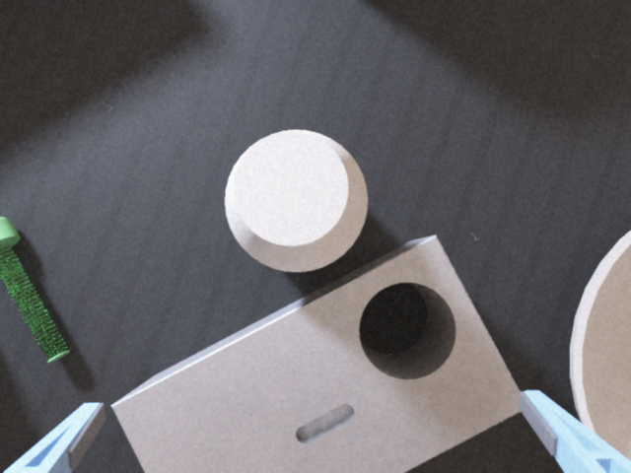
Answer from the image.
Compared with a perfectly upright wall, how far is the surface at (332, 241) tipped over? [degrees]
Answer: about 25 deg
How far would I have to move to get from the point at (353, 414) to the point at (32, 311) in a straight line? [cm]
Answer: about 14.0 centimeters
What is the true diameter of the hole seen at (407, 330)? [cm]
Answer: about 3.3 centimeters
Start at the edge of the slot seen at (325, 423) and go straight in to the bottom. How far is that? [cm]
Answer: about 0.6 centimeters
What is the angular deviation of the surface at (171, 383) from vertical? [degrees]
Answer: about 90 deg
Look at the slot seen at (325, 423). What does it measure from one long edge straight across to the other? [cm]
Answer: about 0.6 centimeters
